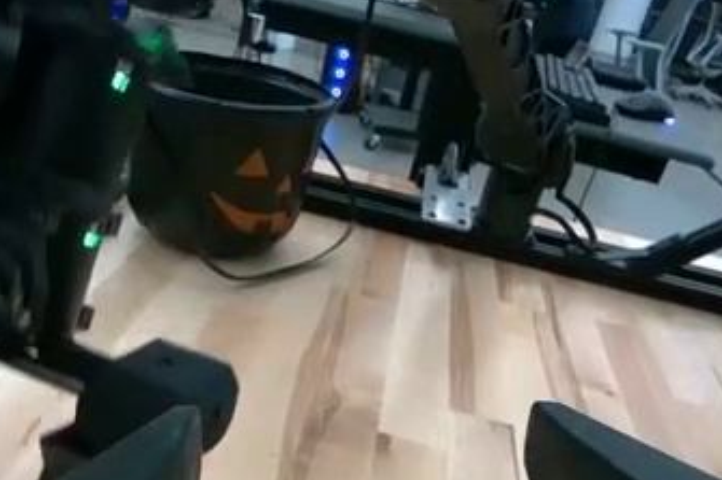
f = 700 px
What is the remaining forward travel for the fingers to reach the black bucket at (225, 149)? The black bucket: 42.7 centimeters.
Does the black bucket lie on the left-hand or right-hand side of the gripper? I'm going with left.
